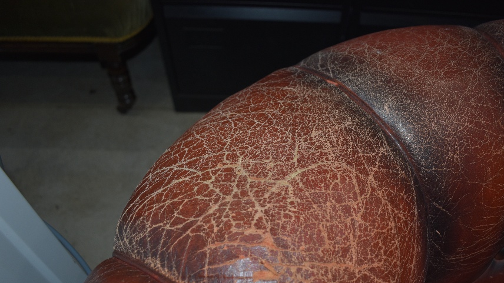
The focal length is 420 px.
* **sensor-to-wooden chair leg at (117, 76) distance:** 1091 mm.
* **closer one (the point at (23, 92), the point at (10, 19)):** The point at (10, 19).
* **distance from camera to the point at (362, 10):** 959 mm.
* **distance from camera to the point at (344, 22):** 974 mm.
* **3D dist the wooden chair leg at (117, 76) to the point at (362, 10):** 646 mm.
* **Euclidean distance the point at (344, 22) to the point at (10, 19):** 767 mm.
